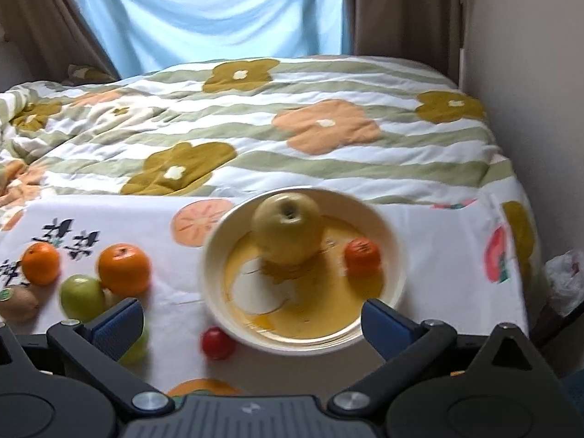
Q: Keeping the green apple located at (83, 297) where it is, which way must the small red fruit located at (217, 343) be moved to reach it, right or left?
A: left
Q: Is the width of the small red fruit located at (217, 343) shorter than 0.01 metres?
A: No
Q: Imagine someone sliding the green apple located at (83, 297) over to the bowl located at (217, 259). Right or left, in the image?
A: right
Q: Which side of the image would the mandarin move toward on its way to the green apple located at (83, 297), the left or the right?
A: left
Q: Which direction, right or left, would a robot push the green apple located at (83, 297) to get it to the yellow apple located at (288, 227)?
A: right
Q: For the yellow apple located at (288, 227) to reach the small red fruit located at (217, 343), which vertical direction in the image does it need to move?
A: down
